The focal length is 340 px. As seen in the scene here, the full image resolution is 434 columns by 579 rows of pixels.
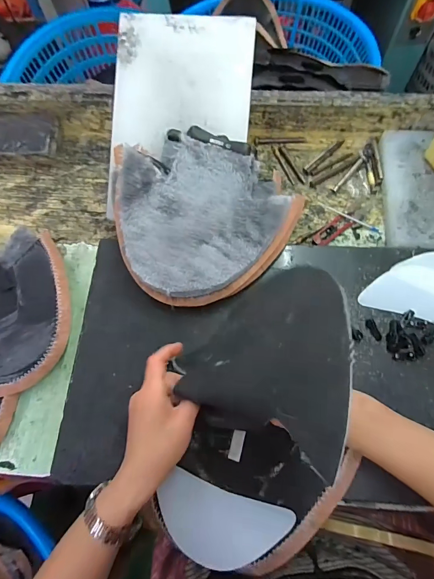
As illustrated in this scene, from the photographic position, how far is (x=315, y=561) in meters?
0.392

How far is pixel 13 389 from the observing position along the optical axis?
422mm

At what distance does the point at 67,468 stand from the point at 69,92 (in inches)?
20.93

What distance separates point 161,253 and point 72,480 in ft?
0.904

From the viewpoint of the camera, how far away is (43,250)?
500mm

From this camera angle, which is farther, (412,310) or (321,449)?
(412,310)

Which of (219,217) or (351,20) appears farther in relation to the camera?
(351,20)

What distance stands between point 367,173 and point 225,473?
1.564ft

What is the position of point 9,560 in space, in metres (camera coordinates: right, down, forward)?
(-0.350, 0.457, 0.581)

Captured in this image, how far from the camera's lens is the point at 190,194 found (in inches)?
17.63

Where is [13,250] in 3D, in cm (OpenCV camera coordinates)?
(-30.0, -5.8, 50.9)

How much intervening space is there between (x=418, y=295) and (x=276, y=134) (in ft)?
1.105

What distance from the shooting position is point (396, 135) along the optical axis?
53.9 cm

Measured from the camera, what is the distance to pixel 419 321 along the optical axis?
1.396ft

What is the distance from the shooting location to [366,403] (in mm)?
337

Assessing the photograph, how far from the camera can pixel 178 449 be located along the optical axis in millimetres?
322

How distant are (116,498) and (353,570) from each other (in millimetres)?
280

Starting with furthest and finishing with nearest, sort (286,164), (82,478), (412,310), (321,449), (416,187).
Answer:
(286,164) > (416,187) > (412,310) > (82,478) > (321,449)

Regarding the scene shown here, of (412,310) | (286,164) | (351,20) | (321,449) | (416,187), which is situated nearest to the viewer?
(321,449)

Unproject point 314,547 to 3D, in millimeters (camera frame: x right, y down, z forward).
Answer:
(117, 309, 412)

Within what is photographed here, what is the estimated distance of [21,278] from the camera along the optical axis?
0.478 m

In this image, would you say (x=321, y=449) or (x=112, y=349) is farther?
(x=112, y=349)

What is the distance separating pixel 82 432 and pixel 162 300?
0.176 metres
